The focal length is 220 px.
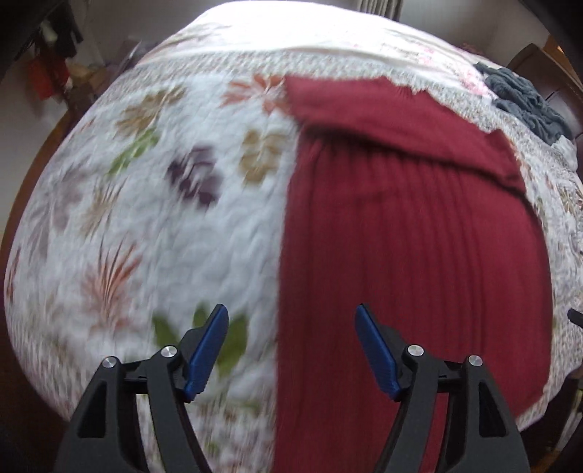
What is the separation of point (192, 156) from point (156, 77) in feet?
1.12

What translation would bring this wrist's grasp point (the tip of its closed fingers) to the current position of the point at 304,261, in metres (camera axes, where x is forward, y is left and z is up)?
(0.046, -0.010, 0.024)

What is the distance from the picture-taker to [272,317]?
0.558ft

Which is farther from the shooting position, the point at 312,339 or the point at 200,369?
the point at 312,339

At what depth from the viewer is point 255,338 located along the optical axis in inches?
6.40

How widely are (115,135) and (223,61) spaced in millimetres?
270

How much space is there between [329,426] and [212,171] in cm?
25.9

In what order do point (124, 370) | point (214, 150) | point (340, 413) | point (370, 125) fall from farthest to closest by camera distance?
point (370, 125) > point (214, 150) > point (340, 413) > point (124, 370)

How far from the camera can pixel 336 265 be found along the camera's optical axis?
0.590 ft

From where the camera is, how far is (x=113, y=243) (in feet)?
0.58

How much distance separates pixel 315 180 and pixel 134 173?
0.694 ft

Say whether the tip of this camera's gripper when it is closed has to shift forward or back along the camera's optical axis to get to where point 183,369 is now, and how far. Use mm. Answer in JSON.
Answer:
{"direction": "back", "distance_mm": 67}

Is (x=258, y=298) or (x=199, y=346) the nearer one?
(x=199, y=346)

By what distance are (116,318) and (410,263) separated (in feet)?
0.91

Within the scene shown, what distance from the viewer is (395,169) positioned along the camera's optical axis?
229 millimetres

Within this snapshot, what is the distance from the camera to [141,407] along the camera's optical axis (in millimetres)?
129

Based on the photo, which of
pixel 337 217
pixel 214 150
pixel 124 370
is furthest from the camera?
pixel 214 150

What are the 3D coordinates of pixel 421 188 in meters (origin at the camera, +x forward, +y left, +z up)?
(0.223, -0.151, 0.069)

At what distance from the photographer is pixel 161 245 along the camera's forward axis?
0.18 meters

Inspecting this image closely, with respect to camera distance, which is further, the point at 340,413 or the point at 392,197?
the point at 392,197

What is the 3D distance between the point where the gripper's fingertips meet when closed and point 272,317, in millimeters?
47

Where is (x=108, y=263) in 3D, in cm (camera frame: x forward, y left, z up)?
(16.8, 18.2, -1.5)

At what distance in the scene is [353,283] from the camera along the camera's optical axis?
0.18 m

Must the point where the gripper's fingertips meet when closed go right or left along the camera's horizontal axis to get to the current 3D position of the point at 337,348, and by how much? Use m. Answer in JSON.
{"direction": "right", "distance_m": 0.036}

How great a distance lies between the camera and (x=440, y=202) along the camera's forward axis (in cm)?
22.0

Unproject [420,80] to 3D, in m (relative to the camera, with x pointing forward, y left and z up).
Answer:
(0.383, -0.332, 0.432)

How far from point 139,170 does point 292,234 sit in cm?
19.9
